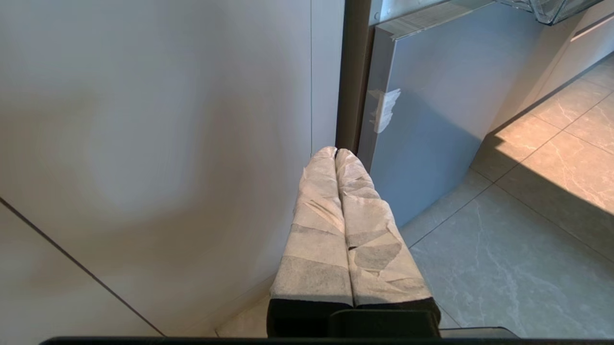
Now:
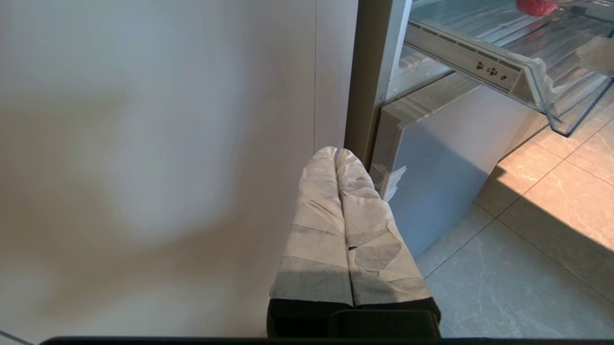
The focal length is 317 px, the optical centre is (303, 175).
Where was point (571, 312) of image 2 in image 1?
[565, 266]
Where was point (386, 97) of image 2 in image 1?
[380, 16]
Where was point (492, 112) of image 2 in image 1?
[485, 50]
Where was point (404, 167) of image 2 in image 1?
[398, 90]
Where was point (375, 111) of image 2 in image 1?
[369, 32]
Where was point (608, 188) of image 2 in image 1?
[605, 155]
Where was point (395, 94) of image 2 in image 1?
[389, 15]
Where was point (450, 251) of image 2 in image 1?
[448, 212]
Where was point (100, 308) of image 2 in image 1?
[109, 207]
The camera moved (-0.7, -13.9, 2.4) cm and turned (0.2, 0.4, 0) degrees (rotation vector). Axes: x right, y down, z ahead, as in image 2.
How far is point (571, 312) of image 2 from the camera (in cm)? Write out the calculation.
Match in image 1: (565, 266)
Lens distortion: small
With the camera's turn undone = (565, 266) rotated by (-0.2, -0.4, 0) degrees = (562, 267)
Disparity in y = 267 - 312 = -45 px
Pixels from centre = 267 - 175 = 92 px
Depth = (focal length × move down - pixels from centre × move ahead) / disparity = (317 × (-13.9) - 92 × 2.4) / (-45) = (-4406.3 - 220.8) / (-45) = -4627.1 / (-45) = 102.8 cm
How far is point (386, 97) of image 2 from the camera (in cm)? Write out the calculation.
Match in image 1: (380, 16)
Lens distortion: small
With the camera's turn undone = (380, 16) rotated by (-0.2, -0.4, 0) degrees = (378, 18)
Disparity in y = 18 - 97 = -79 px
Pixels from centre = 18 - 175 = -157 px
Depth = (focal length × move down - pixels from centre × move ahead) / disparity = (317 × (-13.9) - (-157) × 2.4) / (-79) = (-4406.3 - (-376.8)) / (-79) = -4029.5 / (-79) = 51.0 cm
